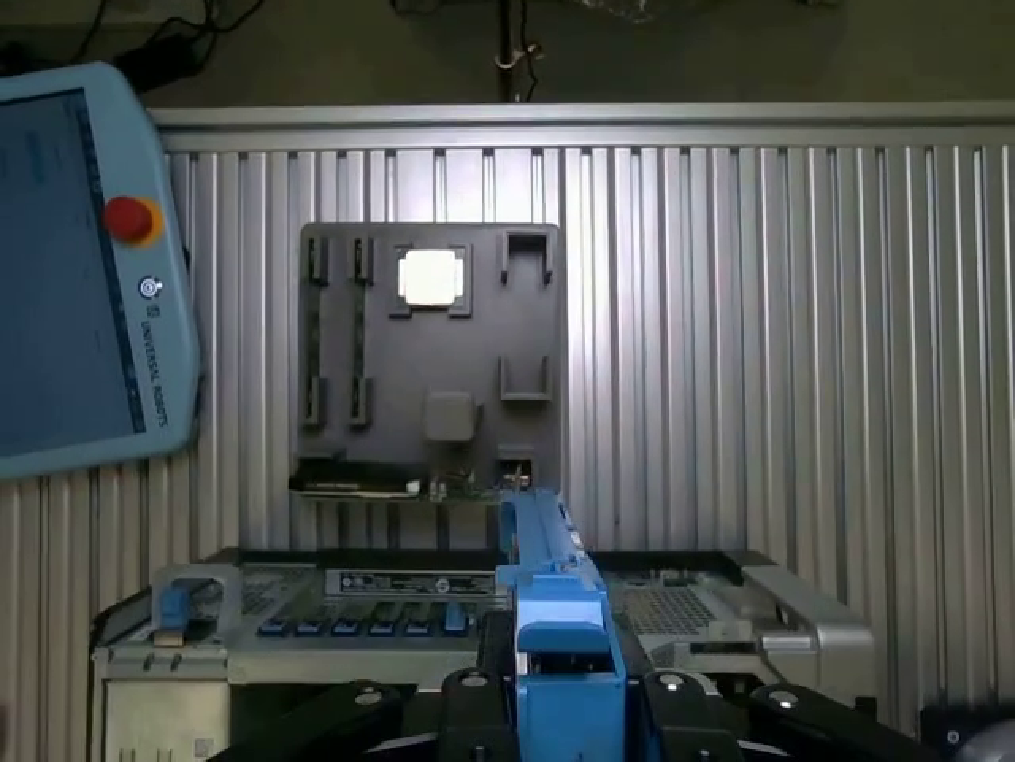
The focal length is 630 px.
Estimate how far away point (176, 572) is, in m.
0.349
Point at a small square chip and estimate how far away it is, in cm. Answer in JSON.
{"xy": [432, 278], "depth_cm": 47.5}
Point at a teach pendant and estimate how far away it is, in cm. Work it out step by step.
Position in the image: (80, 270)
Endpoints: (99, 62), (99, 464)
Apparent span = 464 - 62 = 402 px
Real span ~ 29.6 cm
Distance = focal length * real span / apparent span = 630 * 29.6 / 402 = 46.4 cm
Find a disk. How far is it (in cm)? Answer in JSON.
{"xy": [555, 621], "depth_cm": 10.6}
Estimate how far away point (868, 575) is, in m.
0.490
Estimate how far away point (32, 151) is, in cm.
46.0
